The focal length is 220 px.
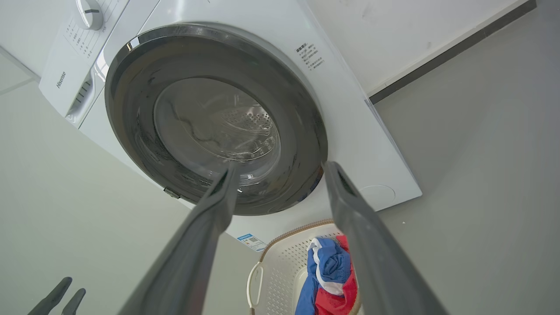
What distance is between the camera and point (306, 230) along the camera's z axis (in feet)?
1.977

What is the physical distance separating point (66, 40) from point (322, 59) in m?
0.511

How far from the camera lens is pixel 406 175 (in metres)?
0.524

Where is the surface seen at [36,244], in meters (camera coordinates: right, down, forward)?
(-1.015, 0.375, 0.857)

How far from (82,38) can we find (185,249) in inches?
21.85

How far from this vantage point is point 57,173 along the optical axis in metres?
1.022

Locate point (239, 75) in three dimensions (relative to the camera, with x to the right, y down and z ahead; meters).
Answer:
(-0.066, -0.137, 0.369)

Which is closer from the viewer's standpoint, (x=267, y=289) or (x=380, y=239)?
(x=380, y=239)

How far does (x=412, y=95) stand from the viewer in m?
0.886

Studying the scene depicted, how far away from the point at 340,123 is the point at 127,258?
124.0cm

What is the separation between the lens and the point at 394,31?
82.9 cm

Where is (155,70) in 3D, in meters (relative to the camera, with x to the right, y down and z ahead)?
(-0.216, -0.153, 0.382)

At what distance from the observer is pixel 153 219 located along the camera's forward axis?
1.236 m

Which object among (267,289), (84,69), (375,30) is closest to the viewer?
(84,69)

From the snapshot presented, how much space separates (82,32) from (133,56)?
0.531 feet

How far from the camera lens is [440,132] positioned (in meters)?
0.682

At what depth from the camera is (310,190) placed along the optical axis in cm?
50.3

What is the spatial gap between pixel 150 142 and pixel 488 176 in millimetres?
828

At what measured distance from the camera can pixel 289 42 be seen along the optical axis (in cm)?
36.3

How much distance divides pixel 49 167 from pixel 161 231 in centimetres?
61.9

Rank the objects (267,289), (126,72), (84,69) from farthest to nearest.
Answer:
(267,289) > (84,69) > (126,72)

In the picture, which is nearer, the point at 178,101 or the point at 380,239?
the point at 380,239

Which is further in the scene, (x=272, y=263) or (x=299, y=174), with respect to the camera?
(x=272, y=263)
